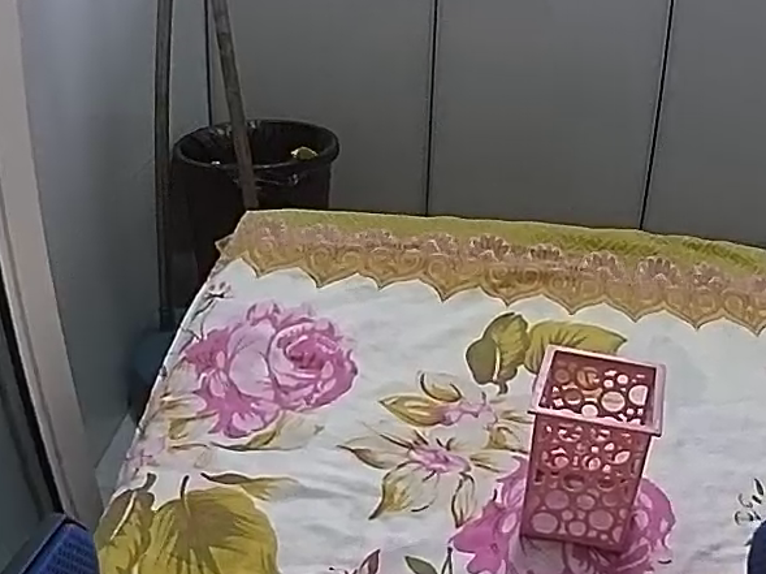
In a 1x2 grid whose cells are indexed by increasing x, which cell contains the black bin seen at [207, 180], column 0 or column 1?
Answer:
column 0
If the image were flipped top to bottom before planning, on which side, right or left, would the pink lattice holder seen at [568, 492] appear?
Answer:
right
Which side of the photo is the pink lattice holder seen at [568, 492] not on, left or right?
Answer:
left
